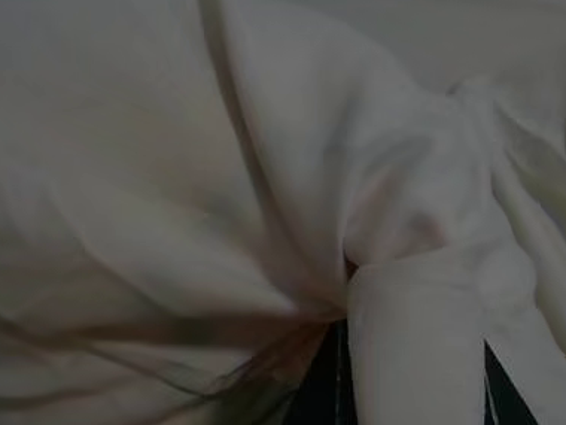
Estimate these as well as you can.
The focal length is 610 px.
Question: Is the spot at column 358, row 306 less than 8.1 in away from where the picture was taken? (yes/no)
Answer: Yes.

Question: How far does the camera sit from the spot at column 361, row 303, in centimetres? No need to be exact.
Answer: Approximately 8 cm.

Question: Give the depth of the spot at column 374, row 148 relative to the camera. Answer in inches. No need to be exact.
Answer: Approximately 4 in.

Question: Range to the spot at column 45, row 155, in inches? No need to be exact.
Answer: Approximately 4 in.

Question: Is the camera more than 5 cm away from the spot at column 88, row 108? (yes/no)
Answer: Yes.

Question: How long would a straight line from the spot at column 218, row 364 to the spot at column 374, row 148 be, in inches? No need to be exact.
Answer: Approximately 2 in.

